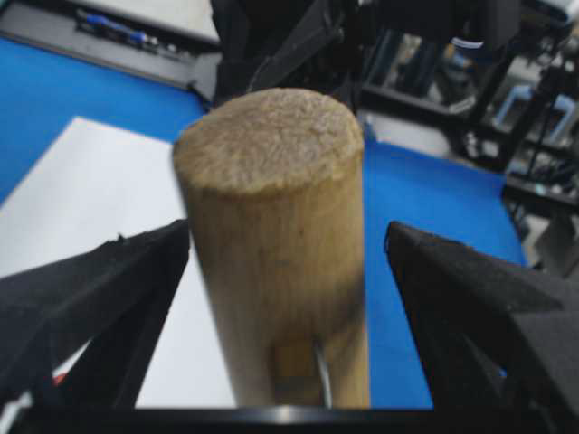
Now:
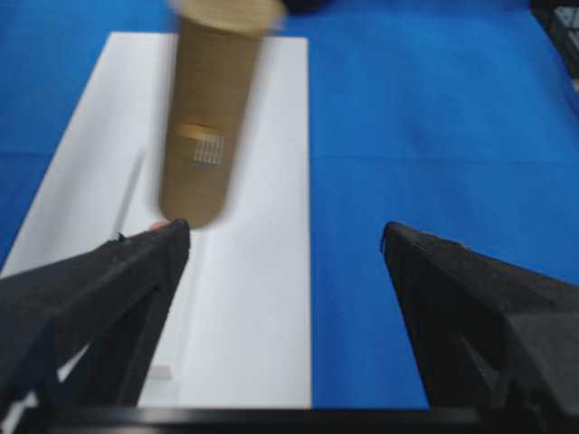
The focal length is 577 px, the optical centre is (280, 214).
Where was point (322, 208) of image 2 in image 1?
hidden
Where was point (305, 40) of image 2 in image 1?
hidden
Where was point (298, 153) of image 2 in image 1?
hidden
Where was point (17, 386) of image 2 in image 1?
on the gripper
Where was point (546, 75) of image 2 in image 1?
hidden
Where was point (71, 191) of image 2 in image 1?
out of view
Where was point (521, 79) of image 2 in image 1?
hidden
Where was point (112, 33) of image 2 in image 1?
[77, 116]
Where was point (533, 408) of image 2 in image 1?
on the gripper
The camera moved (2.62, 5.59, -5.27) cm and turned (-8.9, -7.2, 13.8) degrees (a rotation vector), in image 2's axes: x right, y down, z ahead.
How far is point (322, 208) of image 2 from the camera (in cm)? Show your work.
Same point in image 1: hidden, so can't triangulate
Estimated depth ≈ 47.2 cm
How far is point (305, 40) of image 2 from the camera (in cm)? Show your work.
Same point in image 1: hidden, so can't triangulate
Estimated depth ≈ 66.3 cm
